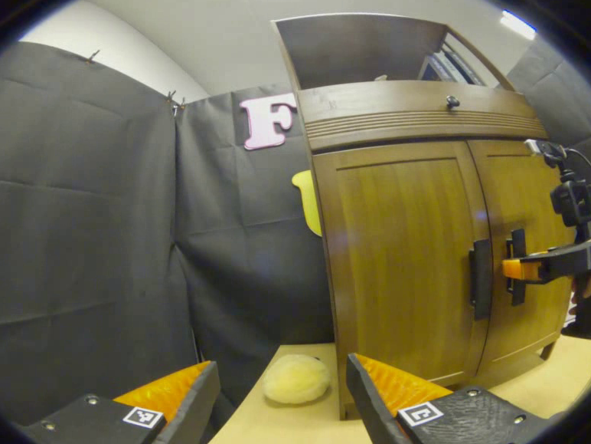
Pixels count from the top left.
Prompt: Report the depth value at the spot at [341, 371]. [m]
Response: Its depth is about 0.366 m.

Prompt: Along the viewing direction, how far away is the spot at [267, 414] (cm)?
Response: 41.6 cm.

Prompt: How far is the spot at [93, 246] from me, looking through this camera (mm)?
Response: Its depth is about 555 mm.

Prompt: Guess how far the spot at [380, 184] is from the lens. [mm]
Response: I'd say 383 mm.

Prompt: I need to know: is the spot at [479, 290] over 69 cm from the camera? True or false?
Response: False

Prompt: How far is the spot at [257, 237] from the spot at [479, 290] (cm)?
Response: Just about 79.6 cm.

